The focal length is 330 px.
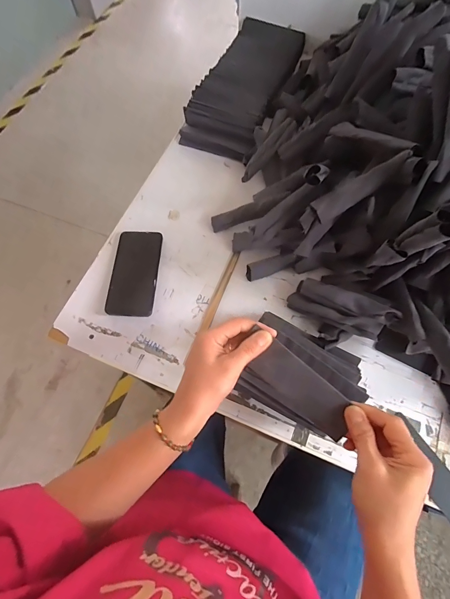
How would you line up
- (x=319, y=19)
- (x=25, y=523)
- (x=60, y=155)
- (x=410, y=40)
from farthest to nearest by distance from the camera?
1. (x=60, y=155)
2. (x=319, y=19)
3. (x=410, y=40)
4. (x=25, y=523)

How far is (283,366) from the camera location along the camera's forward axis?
1.253ft

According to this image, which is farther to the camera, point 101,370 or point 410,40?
point 101,370

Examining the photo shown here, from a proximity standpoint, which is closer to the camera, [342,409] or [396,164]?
[342,409]

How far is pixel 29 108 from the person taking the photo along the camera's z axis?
1.907 metres

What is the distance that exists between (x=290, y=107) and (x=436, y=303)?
0.479 meters

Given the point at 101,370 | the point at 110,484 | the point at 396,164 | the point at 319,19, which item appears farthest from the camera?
the point at 101,370

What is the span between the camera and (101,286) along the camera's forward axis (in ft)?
1.857

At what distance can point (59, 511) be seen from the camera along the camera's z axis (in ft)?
0.969

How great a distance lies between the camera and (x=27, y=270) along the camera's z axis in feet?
5.860

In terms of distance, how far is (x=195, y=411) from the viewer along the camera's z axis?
341 millimetres

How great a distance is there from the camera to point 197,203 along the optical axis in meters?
0.639

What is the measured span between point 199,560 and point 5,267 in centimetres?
193.3

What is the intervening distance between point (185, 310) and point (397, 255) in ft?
1.075

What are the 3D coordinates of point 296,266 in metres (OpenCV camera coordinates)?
(0.123, -0.057, 0.564)

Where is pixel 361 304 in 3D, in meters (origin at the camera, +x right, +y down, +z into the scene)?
(0.204, 0.007, 0.486)

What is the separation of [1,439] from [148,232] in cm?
108.1

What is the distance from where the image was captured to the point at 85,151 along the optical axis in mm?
1969

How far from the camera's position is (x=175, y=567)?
263 millimetres

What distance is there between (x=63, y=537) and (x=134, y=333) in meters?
0.300

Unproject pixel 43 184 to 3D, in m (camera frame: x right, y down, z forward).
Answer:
(-1.042, -0.661, 1.876)

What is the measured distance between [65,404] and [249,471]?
72.5 centimetres

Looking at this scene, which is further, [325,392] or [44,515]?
[325,392]
